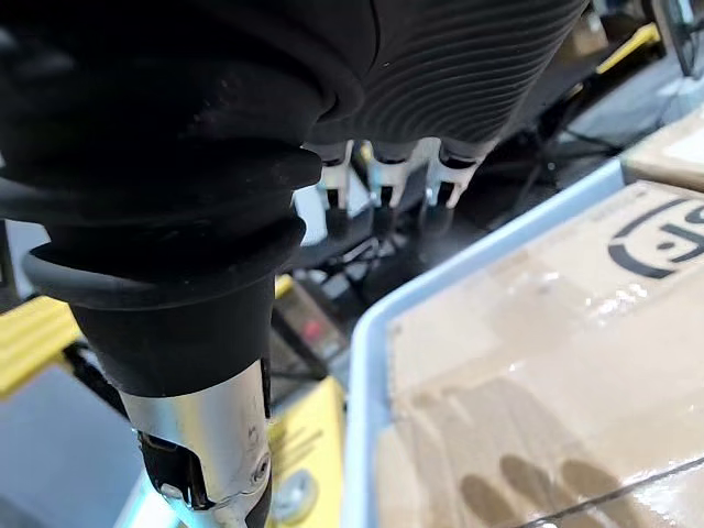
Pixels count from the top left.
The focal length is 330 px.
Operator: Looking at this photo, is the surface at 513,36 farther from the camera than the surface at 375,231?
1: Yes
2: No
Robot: 2
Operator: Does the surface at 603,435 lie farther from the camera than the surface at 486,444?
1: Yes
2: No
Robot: 2
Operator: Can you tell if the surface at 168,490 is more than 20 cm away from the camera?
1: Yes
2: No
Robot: 2
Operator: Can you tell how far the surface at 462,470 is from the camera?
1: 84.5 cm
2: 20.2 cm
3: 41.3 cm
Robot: 2
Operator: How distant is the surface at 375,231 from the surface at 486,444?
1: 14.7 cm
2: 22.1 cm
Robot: 1
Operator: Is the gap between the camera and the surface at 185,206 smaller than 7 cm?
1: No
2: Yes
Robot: 2
